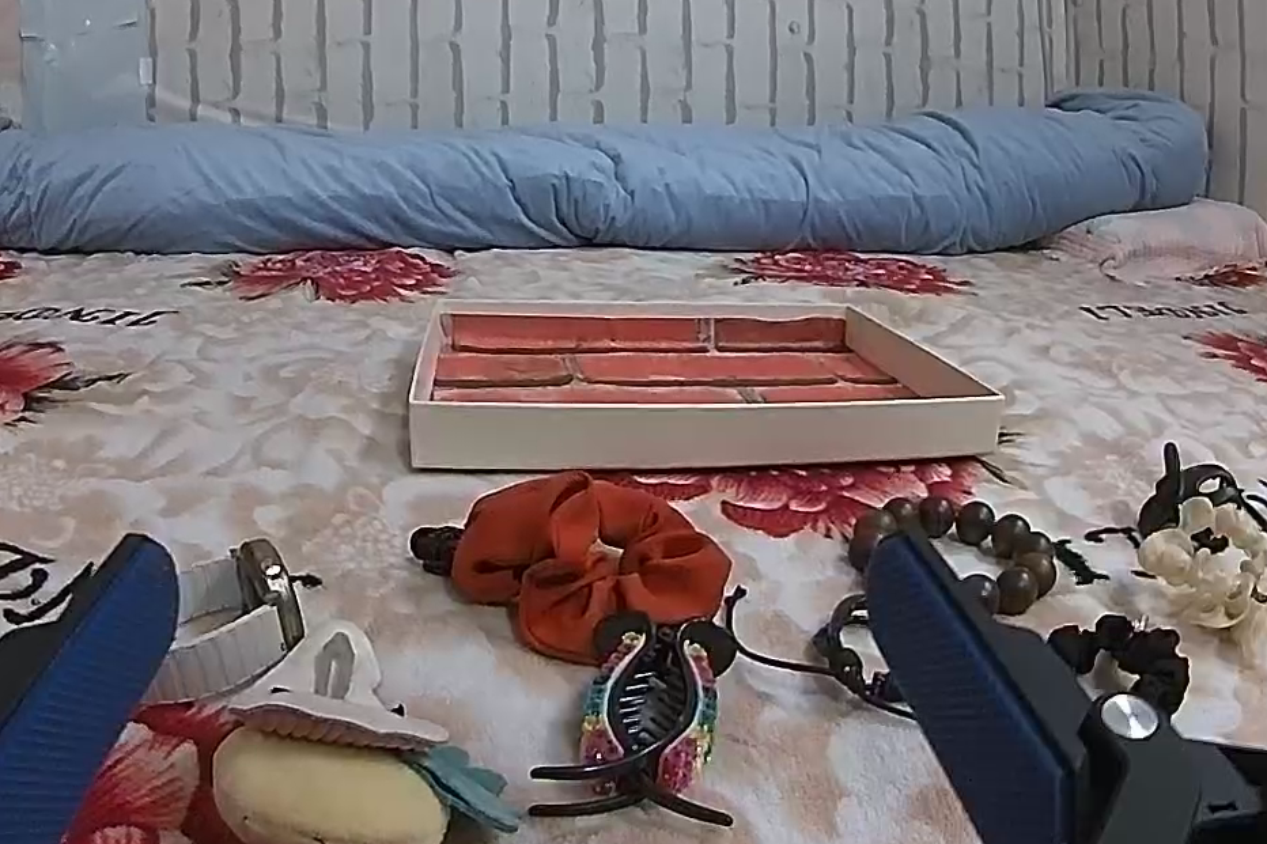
Is the orange scrunchie seen at 567,547 thinner than 0.049 m in width?
(A) No
(B) Yes
=> A
Left or right: which way does the orange scrunchie seen at 567,547 travel to reach the white-strapped watch seen at 242,583 in this shot?
(A) left
(B) right
=> A
